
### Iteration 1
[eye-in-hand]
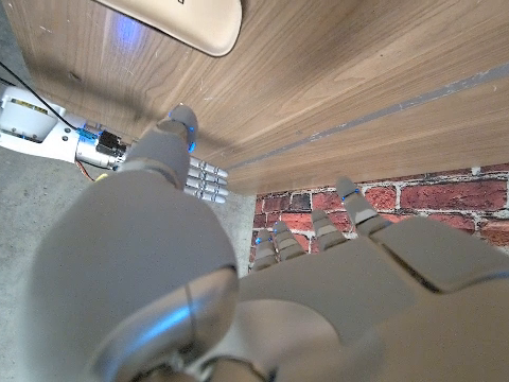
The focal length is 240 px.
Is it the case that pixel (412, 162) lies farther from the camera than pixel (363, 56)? yep

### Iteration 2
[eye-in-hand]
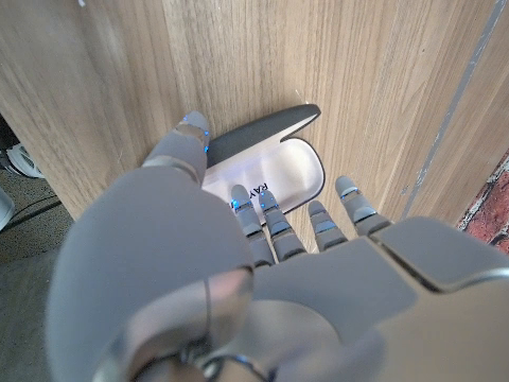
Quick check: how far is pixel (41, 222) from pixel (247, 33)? 129.9cm
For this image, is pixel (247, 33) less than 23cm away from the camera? yep
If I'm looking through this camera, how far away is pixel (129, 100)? 17.3cm

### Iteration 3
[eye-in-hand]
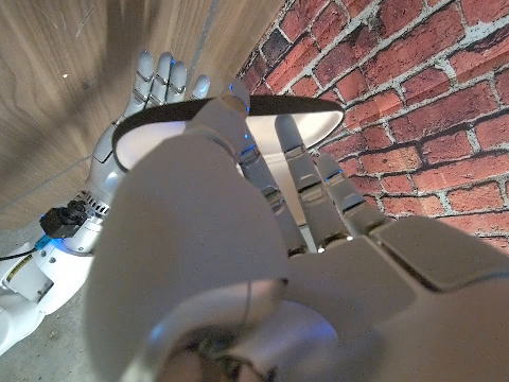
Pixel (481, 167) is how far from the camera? 47.6cm

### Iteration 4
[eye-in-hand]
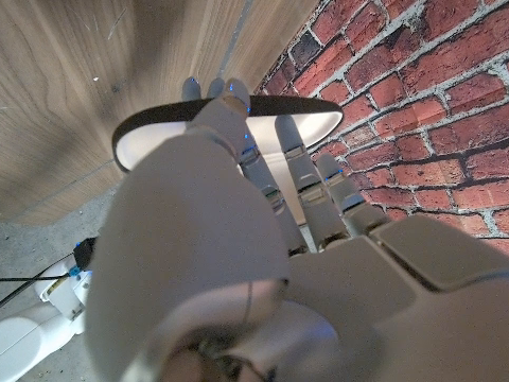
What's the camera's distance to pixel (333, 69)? 61.7cm

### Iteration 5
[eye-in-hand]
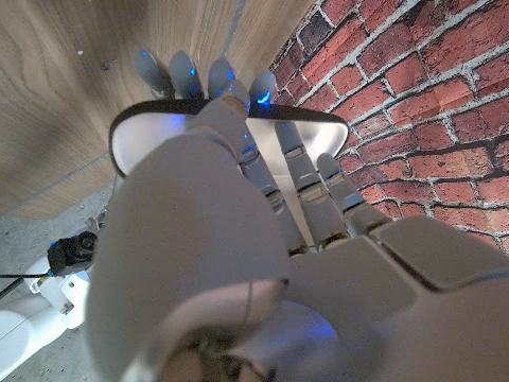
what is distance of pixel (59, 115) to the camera 32.2cm
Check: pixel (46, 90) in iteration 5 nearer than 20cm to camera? nope
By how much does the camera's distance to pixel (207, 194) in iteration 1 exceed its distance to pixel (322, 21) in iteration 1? 26.7cm
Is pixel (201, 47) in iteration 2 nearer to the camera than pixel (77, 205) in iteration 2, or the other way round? pixel (201, 47) in iteration 2
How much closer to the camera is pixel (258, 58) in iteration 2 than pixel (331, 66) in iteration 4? 42.5cm
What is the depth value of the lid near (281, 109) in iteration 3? 16.0cm
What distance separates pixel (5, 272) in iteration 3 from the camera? 30.7cm
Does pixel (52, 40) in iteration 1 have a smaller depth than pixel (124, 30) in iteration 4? nope
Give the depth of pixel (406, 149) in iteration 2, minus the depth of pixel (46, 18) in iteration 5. 12.4cm
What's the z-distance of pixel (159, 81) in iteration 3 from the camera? 26.8cm
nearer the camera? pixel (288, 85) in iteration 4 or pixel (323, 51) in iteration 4 pixel (323, 51) in iteration 4
